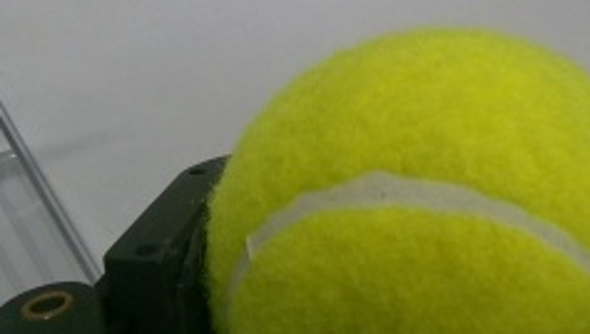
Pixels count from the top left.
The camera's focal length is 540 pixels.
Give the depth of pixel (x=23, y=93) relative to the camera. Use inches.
Approximately 10.0 in.
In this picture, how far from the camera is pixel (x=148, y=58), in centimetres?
Approximately 26.8 cm.
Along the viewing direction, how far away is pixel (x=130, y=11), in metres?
Approximately 0.277 m.
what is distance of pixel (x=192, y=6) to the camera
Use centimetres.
Approximately 28.2 cm.
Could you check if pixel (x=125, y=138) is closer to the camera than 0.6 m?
Yes.
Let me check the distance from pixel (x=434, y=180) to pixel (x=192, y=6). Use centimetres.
Approximately 25.8 cm.
